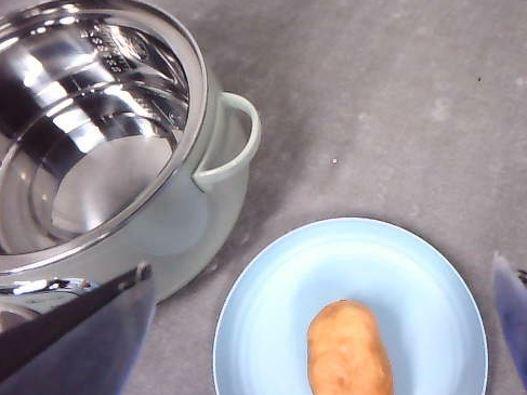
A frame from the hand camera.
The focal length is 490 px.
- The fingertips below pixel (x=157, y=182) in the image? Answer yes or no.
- Yes.
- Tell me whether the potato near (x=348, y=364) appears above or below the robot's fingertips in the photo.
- In the photo, the potato near (x=348, y=364) is below the robot's fingertips.
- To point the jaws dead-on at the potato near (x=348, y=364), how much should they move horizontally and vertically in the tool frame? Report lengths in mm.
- It's 14 mm to the right and 155 mm down in the gripper's frame.
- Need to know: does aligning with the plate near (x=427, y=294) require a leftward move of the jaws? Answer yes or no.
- no
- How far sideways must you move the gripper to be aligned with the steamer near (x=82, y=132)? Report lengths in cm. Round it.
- 23 cm to the left.
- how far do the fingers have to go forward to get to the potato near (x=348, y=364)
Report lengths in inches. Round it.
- 6 in along the approach axis.
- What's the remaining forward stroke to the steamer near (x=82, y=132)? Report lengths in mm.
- Around 331 mm to go.
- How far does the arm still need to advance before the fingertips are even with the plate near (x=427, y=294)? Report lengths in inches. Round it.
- That'd be 8 in.
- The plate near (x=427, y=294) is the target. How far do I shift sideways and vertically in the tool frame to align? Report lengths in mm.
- The alignment correction needed for the plate near (x=427, y=294) in gripper coordinates is 80 mm to the right and 150 mm down.
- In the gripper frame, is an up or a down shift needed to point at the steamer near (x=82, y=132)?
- The gripper should go down.
